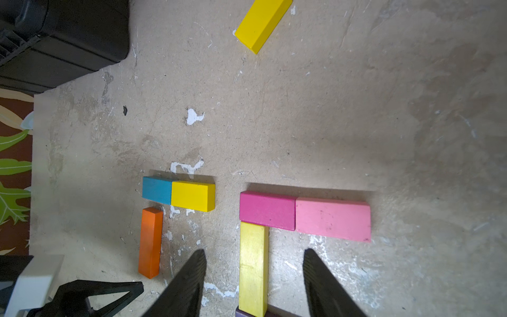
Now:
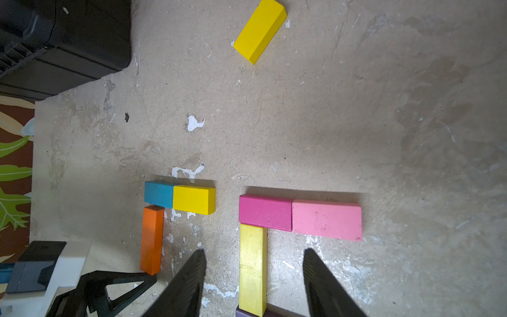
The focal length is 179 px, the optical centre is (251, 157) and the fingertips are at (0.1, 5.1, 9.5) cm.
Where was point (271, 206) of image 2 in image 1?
[273, 204]
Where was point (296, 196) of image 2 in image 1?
[300, 194]
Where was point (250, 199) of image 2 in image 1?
[252, 196]
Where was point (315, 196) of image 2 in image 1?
[320, 194]
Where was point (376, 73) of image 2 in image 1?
[389, 62]
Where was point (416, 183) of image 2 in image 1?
[430, 181]
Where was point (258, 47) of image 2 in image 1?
[261, 35]
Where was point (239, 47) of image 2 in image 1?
[241, 36]
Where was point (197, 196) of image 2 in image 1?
[196, 192]
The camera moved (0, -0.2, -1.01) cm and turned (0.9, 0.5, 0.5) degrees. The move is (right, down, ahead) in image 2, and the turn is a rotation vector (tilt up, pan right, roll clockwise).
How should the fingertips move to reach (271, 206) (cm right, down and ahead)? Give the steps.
Same point in image 1: (273, 204)
Lens distortion: small
With the camera's turn undone = (273, 204) rotated by (-0.9, -0.5, -0.5) degrees = (272, 207)
Parallax in x = 272 - 271 = 1 px, too small to triangulate
Depth by eye ~ 18.7 cm
Right of the camera ~ 2.1 cm
Down from the camera ~ 4.7 cm
Offset = (right, down, depth) - fingertips = (2.1, 4.7, 18.7) - (0.1, 5.1, 9.5) = (2.0, -0.4, 9.2) cm
Between the fingers? no
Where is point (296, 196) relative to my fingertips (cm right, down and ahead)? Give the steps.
Same point in image 1: (300, 194)
Lens distortion: small
With the camera's turn undone = (300, 194) rotated by (-0.9, -0.5, -0.5) degrees = (299, 196)
Parallax in x = 299 - 296 = 3 px, too small to triangulate
Depth by eye ~ 19.2 cm
Right of the camera ~ 4.8 cm
Down from the camera ~ 3.9 cm
Offset = (right, down, depth) - fingertips = (4.8, 3.9, 19.2) - (0.1, 5.1, 9.5) = (4.7, -1.2, 9.7) cm
Between the fingers? no
